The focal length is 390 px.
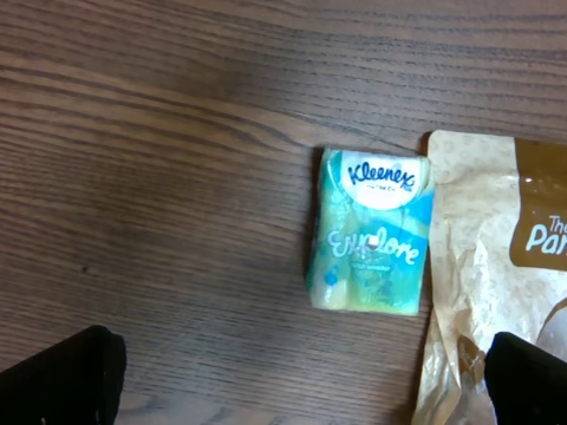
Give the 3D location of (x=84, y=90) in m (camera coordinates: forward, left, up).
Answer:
(0.185, 0.094, 0.058)

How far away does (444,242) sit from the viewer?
179mm

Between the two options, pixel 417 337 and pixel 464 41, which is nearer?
pixel 464 41

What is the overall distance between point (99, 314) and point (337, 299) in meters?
0.124

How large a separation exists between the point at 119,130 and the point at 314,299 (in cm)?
12.3

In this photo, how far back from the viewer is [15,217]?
19.4 centimetres

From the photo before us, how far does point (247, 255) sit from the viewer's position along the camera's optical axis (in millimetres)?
200

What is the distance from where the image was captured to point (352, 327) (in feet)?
0.683

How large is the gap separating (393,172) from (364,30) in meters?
0.074

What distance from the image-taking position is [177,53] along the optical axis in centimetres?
18.4

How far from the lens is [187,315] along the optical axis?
204 mm

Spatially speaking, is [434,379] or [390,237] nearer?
[390,237]

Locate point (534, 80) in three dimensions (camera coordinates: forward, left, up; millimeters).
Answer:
(190, -129, 68)

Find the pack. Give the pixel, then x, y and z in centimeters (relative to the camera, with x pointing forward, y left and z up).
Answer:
[371, 230], at (17.0, -3.9, -0.8)

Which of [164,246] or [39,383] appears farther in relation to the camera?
[164,246]

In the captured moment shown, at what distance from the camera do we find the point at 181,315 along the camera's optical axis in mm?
204

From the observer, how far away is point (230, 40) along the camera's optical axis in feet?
0.603

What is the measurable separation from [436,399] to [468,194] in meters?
0.112
